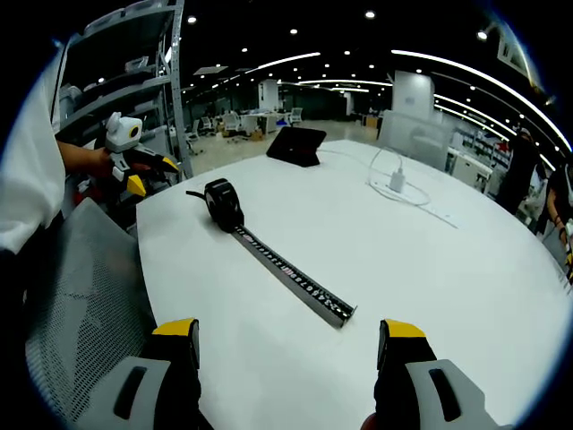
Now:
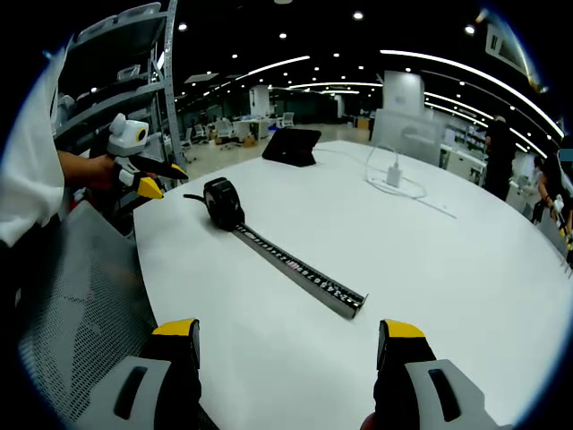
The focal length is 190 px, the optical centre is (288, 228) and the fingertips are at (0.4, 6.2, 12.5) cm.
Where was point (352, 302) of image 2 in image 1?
[341, 312]
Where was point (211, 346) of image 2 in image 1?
[210, 345]
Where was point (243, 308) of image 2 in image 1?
[238, 311]
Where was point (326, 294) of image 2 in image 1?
[316, 302]
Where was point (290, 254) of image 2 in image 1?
[285, 260]
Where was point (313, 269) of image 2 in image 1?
[307, 276]
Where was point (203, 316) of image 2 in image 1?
[201, 317]
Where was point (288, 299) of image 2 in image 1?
[281, 305]
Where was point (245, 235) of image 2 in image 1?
[244, 237]
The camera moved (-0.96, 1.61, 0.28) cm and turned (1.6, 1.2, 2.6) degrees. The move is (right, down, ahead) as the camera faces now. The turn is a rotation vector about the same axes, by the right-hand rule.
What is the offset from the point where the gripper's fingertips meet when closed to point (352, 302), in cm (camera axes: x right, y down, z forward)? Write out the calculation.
Match in image 1: (341, 312)
Lens distortion: too large to triangulate
Depth by eye: about 18.8 cm
Right of the camera: about 6.9 cm
Down from the camera: about 8.1 cm
Offset = (right, down, depth) - fingertips = (6.9, 8.1, 18.8) - (0.4, 6.2, 12.5) = (6.5, 1.9, 6.3) cm
Between the fingers? no
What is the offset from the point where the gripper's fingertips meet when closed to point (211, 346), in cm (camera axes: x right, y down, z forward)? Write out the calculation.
Match in image 1: (210, 345)
Lens distortion: too large to triangulate
Depth by eye: about 16.0 cm
Right of the camera: about -8.1 cm
Down from the camera: about 12.4 cm
Offset = (right, down, depth) - fingertips = (-8.1, 12.4, 16.0) - (0.4, 6.2, 12.5) = (-8.5, 6.2, 3.5) cm
Between the fingers? no
